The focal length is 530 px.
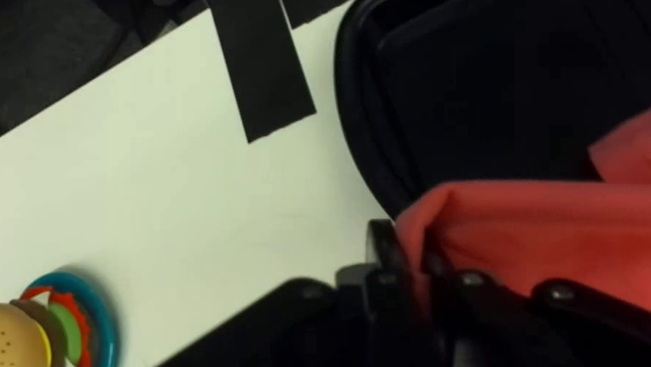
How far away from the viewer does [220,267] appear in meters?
0.332

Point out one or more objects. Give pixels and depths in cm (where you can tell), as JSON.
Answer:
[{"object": "toy burger", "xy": [3, 357], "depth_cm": 30.0}, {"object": "cloth", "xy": [598, 207]}]

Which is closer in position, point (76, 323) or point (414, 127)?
point (414, 127)

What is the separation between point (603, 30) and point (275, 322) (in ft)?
0.790

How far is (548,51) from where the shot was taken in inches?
10.96

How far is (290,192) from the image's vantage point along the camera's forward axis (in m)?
0.322

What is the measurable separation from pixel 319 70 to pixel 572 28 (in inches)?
5.40

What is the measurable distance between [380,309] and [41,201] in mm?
367

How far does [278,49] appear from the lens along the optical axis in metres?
0.339

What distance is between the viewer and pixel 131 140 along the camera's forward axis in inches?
14.69

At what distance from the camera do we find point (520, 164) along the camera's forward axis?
0.276 meters

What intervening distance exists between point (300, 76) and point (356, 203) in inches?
3.49

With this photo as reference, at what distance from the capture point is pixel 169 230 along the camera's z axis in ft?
1.148

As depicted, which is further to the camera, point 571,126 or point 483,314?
point 571,126

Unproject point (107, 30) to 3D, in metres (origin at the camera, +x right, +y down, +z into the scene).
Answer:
(-0.531, -0.370, 1.275)

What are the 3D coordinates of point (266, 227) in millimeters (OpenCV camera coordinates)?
(-36, 27, 324)

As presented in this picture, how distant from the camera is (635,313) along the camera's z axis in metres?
0.117

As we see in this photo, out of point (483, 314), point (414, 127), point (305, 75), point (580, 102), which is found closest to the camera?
point (483, 314)
